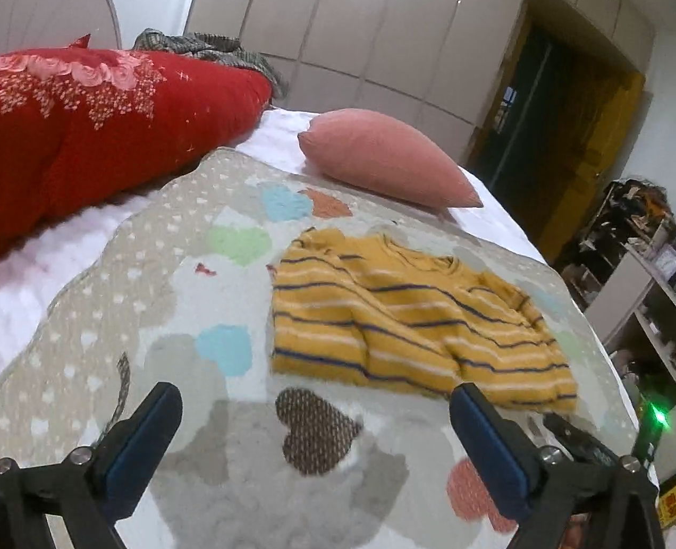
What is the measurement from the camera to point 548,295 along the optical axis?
60.4cm

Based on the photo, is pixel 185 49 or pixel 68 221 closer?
pixel 68 221

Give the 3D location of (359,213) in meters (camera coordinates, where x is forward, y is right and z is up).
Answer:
(0.578, 0.039, 0.108)

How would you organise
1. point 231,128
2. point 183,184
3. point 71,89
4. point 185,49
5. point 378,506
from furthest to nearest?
point 185,49
point 231,128
point 183,184
point 71,89
point 378,506

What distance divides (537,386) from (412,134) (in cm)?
58.4

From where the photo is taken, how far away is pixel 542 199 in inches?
104.41

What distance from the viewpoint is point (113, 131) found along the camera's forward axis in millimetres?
315

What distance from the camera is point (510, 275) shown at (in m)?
0.609

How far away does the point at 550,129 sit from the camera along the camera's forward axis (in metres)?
2.619

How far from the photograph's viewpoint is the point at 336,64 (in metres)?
1.813

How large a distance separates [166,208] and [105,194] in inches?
3.82

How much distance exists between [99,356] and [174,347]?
0.225 feet

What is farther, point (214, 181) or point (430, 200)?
point (430, 200)

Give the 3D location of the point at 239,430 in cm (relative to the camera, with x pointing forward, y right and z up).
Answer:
(21.3, -7.1, -11.5)

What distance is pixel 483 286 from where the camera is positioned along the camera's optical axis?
0.467 meters

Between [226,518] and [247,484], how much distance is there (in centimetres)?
3.0

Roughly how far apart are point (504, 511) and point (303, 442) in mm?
186

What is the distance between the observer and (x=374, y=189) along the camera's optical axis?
0.675 metres

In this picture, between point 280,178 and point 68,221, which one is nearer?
point 68,221

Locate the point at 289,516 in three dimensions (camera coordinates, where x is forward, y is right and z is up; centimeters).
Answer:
(16.9, -2.9, -15.8)

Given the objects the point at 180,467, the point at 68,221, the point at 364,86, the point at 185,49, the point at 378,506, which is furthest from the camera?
the point at 364,86

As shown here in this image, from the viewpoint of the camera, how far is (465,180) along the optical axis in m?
0.665

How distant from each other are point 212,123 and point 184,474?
22.04 inches
